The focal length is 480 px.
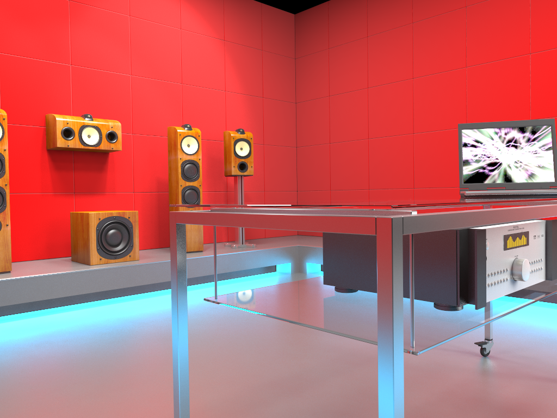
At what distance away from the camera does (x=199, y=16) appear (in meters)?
4.58

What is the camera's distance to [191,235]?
3.92m

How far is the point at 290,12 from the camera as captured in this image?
5.42m

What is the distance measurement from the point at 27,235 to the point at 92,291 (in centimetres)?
87

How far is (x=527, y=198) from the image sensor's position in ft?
3.56

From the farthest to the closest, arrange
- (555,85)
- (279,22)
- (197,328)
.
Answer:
(279,22) > (555,85) > (197,328)

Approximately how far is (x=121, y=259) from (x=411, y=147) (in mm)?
2705

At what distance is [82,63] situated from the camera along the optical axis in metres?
3.83

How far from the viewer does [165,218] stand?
435cm

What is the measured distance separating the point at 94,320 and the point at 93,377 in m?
0.96

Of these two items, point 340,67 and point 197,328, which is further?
point 340,67

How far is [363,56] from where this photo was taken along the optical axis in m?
4.78

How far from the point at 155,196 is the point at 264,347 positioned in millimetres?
2404

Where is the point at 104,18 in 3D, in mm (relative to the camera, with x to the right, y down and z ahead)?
(-1423, -1556, 3949)

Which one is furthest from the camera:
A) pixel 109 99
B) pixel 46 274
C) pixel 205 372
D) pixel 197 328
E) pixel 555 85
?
pixel 109 99

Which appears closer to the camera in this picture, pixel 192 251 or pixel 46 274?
pixel 46 274

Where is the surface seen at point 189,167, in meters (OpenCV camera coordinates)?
(-0.72, -0.34, 3.89)

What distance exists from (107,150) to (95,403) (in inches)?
99.3

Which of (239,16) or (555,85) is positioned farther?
(239,16)

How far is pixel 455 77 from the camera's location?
4.10m

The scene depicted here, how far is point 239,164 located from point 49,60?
5.51 feet

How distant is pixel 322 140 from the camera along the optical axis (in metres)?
5.21

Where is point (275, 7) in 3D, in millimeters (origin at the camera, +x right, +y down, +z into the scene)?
(-33, -2198, 5262)
